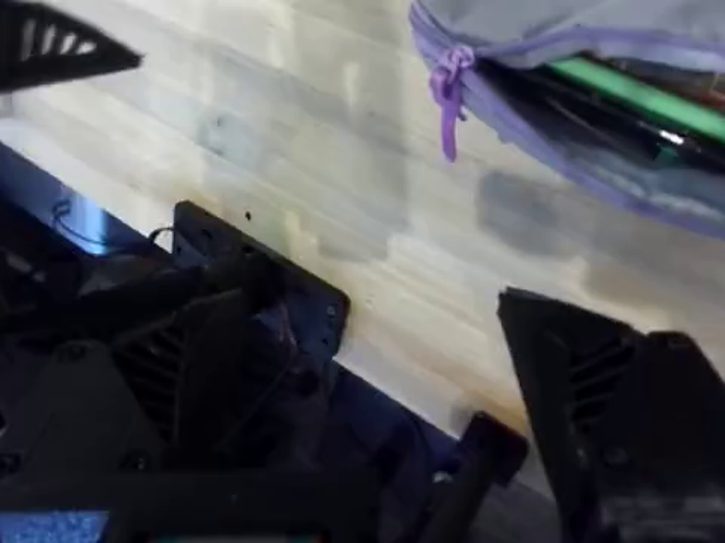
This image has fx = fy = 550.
The green pen @ (x=653, y=106) has a depth from the camera of 10 inches.
From where the picture was taken, pixel (x=262, y=29) is about 16 inches away.
The camera is separated from the black pen @ (x=577, y=118) by 10 inches.
